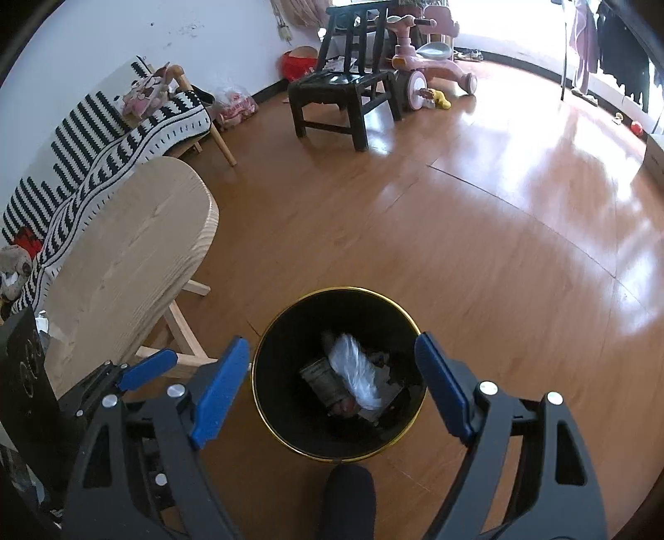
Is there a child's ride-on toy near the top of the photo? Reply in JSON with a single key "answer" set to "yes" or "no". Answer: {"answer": "yes"}
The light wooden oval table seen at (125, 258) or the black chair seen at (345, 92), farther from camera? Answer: the black chair
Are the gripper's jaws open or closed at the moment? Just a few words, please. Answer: The jaws are open.
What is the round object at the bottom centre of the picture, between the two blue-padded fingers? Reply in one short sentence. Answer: It is a black trash bin with a gold-coloured rim.
